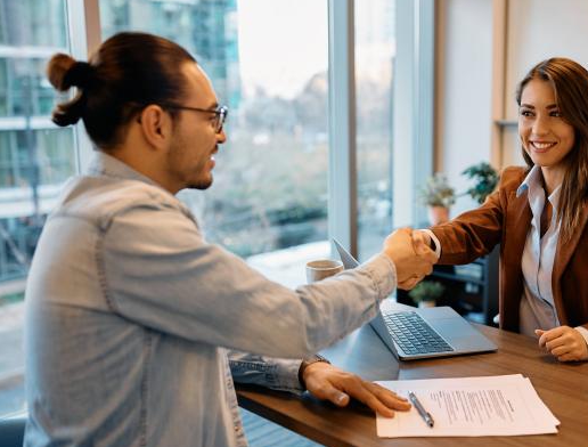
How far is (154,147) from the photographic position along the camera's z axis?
1.15 m

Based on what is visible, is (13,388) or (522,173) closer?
(522,173)

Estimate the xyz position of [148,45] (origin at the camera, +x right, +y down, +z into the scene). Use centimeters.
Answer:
(-24, -29, 113)

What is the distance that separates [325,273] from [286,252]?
201cm

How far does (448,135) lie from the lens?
154 inches

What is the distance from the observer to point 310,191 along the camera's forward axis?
3.59 m

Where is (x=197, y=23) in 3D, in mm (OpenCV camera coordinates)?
(-423, -879, 3043)

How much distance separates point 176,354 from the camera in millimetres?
1059

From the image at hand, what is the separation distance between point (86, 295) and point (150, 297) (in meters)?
0.09

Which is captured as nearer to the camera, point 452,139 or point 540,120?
point 540,120

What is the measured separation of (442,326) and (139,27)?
1.85m

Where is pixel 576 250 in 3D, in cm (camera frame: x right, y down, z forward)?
(67, 6, 163)

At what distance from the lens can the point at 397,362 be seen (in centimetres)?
146

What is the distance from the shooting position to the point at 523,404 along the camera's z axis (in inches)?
48.3

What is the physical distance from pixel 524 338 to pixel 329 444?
0.62 meters

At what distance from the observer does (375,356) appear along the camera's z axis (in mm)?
1493

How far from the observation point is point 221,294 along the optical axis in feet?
3.36

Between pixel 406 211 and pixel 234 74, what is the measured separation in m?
1.41

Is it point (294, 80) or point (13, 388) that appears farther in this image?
point (294, 80)

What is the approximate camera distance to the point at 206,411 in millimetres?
1099

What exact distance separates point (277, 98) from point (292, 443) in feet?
5.36

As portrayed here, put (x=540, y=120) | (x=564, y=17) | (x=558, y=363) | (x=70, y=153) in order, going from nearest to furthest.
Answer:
(x=558, y=363) < (x=540, y=120) < (x=70, y=153) < (x=564, y=17)

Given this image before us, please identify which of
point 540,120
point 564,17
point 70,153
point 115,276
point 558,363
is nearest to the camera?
point 115,276
